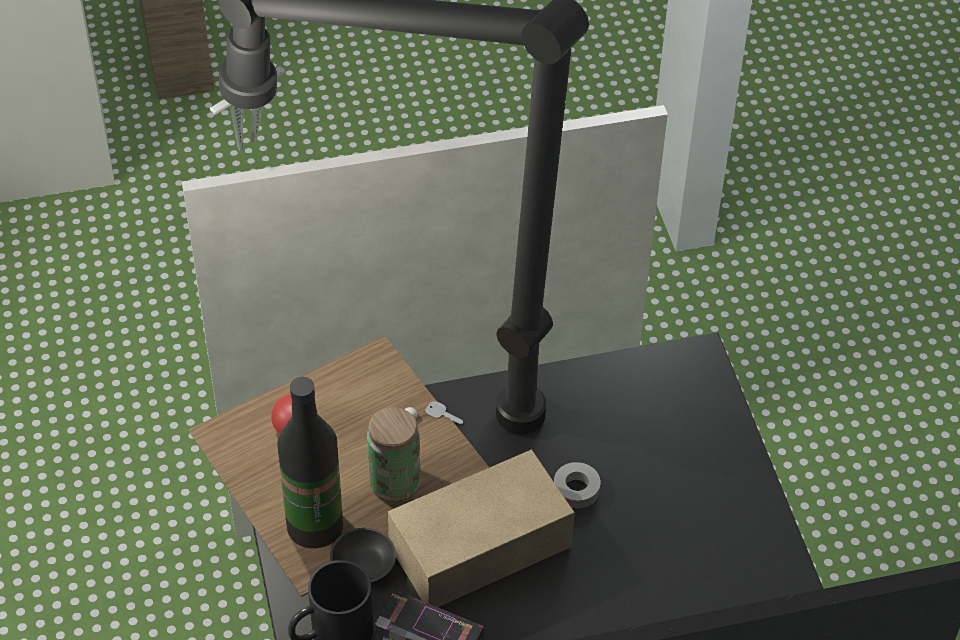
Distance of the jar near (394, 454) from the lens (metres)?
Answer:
Approx. 2.53 metres
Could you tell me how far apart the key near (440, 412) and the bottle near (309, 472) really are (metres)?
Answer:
Approx. 0.33 metres
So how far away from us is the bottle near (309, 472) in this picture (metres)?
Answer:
Approx. 2.43 metres
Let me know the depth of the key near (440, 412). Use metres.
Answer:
Approx. 2.71 metres
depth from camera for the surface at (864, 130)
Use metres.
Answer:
Approx. 4.20 metres
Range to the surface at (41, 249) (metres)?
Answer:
Approx. 3.94 metres
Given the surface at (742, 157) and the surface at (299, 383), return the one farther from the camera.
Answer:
The surface at (742, 157)
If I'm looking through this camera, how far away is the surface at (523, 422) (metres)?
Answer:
Approx. 2.67 metres
